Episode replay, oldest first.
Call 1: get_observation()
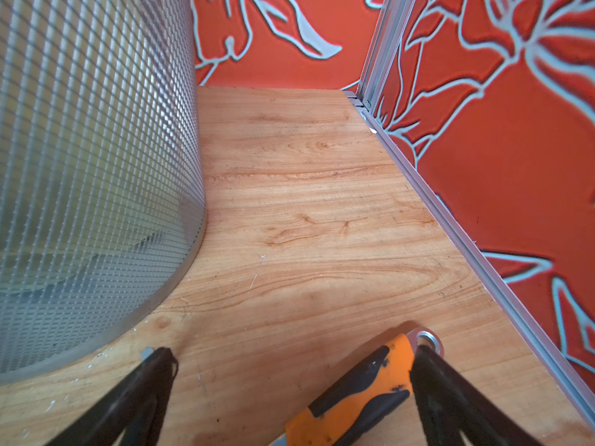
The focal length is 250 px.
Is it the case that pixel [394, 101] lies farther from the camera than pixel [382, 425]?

yes

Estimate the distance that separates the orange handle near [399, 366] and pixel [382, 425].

3.3 centimeters

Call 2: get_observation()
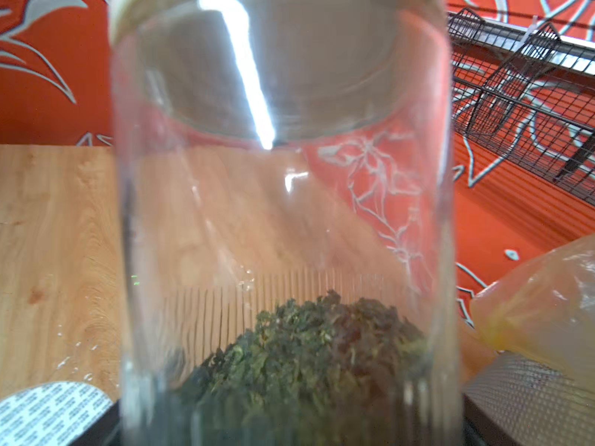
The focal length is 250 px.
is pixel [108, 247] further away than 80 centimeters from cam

no

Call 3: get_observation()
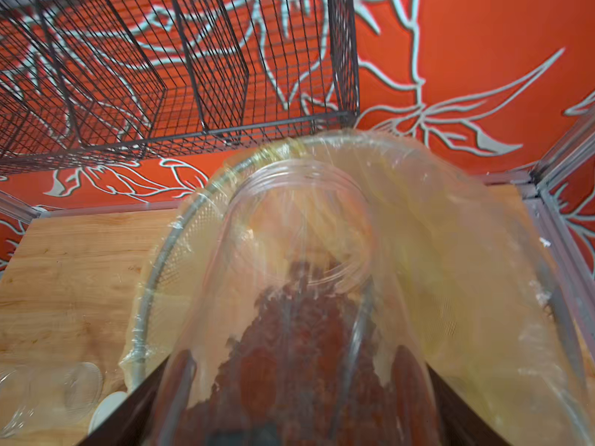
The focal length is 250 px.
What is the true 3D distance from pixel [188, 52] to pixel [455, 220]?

29.1 centimeters

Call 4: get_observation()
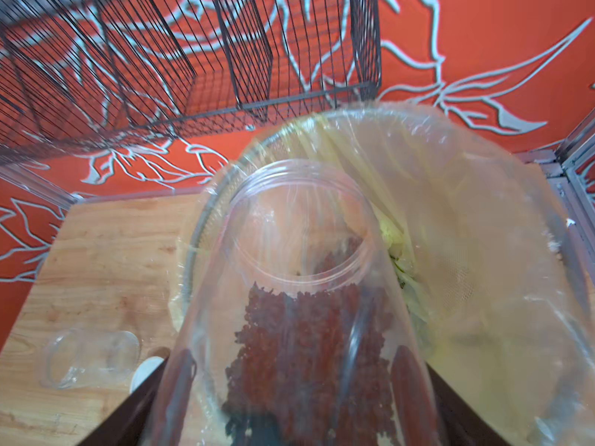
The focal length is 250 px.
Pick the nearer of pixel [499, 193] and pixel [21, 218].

pixel [499, 193]

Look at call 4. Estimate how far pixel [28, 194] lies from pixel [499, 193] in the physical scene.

97.2 centimeters

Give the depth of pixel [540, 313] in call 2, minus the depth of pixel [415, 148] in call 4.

-5.0 centimeters

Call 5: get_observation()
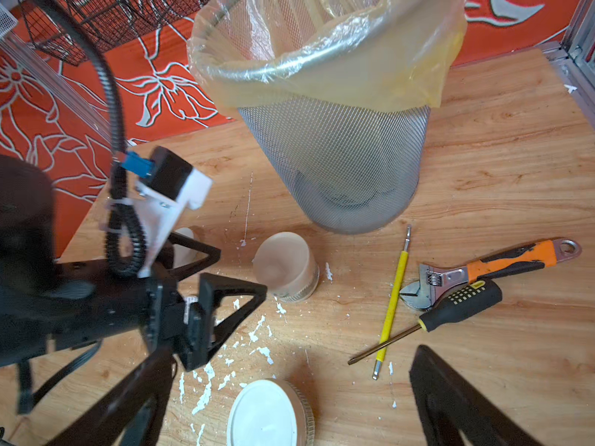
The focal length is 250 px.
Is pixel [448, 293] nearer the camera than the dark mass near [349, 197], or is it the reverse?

pixel [448, 293]

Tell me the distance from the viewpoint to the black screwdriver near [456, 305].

29.7 centimeters

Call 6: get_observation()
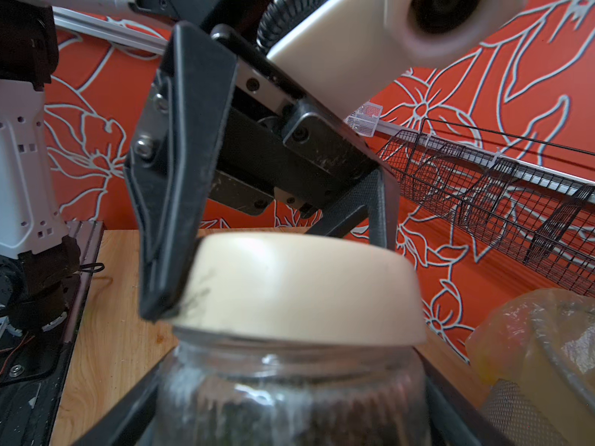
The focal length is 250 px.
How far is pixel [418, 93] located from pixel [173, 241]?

79.6 centimeters

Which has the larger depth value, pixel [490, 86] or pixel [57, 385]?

pixel [490, 86]

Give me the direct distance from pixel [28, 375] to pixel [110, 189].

43.2 centimeters

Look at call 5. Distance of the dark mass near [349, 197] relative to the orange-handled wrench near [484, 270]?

19.3 centimeters

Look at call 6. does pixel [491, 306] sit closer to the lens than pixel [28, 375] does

no

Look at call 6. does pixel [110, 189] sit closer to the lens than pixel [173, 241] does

no

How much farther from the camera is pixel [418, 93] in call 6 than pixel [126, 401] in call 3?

62.0 centimeters

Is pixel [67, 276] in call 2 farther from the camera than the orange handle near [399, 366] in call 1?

yes

